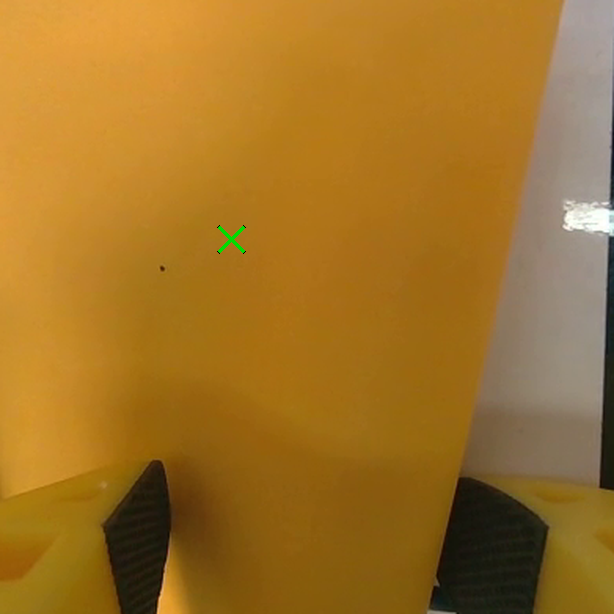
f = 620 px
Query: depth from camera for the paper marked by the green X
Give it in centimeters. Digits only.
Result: 8.6
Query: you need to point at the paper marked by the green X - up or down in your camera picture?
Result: up
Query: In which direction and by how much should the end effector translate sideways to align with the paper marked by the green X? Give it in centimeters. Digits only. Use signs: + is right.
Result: -1.3
